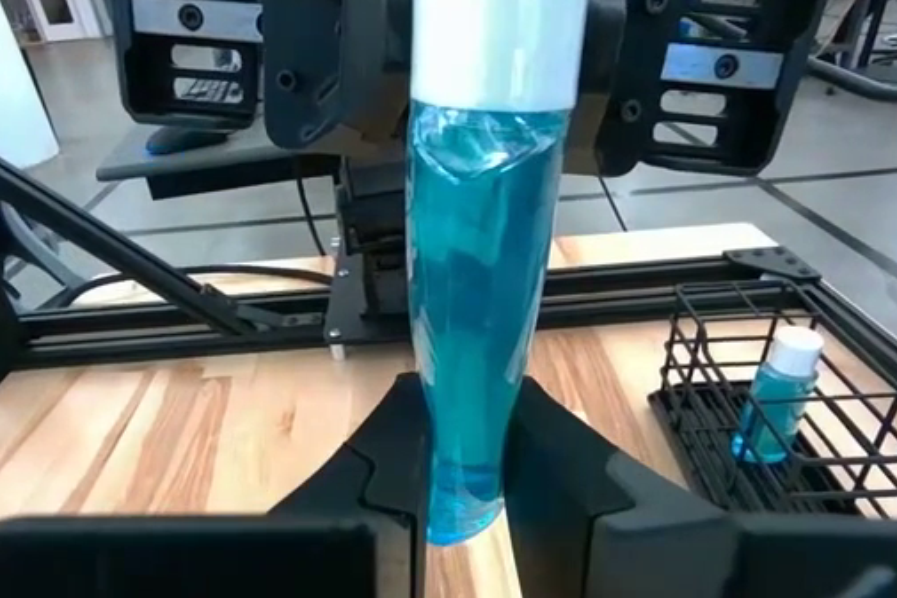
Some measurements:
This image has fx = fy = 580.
I want to know the distance between the gripper fingertips and the small bottle at (785, 377).
Answer:
0.286 m.
left or right of the gripper, the white cap at (796, 343)?
Answer:
Right.
Compute the depth of the blue tube at (485, 155) in camera coordinates.
Answer:
0.070 m.
how far do I still have to push forward to be even with the white cap at (796, 343)
Answer:
0.189 m.
Tell me the up/down offset of the blue tube at (485, 155) relative to the end effector's line of sight in the wrist image.
Answer:
Up: 0.048 m.
